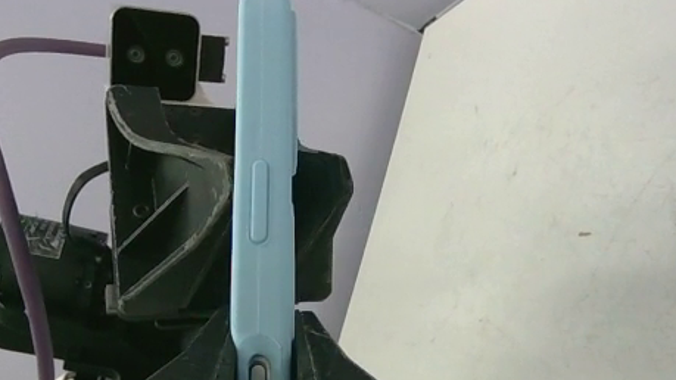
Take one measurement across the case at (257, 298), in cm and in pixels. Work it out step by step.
Physical size ≈ 1.2 cm
Opposite edges: (230, 298), (293, 299)
Size in pixels = √((293 - 230)² + (299 - 298)²) = 63 px
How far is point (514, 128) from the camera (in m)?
0.576
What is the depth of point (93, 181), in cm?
75.6
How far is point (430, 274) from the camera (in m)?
0.634
